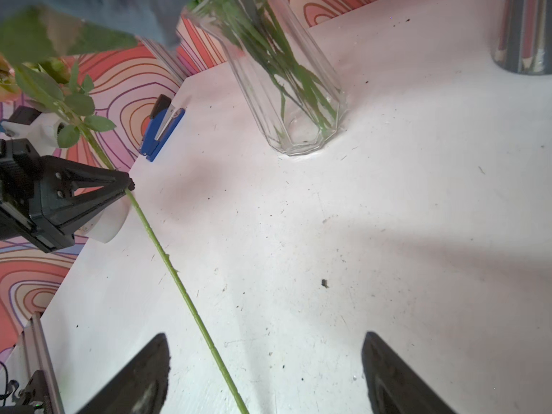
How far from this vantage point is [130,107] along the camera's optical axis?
26.95 inches

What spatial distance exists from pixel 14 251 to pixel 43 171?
493 millimetres

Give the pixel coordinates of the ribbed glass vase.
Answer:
(292, 105)

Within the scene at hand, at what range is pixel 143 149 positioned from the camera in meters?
0.579

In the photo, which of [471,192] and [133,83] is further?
[133,83]

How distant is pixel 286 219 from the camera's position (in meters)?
0.284

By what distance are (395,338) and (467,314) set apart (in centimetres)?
4.9

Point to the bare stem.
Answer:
(173, 265)

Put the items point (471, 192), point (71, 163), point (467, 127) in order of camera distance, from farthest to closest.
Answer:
point (71, 163) → point (467, 127) → point (471, 192)

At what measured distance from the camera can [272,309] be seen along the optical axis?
0.242 metres

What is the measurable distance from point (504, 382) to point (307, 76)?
10.52 inches

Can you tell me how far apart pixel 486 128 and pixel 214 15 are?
246 mm

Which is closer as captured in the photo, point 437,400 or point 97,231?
point 437,400

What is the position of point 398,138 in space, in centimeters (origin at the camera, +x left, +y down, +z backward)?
(-12.5, -6.6, -25.4)

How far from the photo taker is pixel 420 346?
17.1 cm

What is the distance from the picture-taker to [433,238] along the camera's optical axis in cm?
19.6

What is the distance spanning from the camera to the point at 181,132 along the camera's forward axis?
0.577 metres

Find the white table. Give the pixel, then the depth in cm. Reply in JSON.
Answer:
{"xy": [420, 236], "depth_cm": 20.2}

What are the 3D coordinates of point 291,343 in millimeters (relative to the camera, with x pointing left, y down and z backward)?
(-14, 115, -217)

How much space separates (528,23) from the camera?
0.627ft
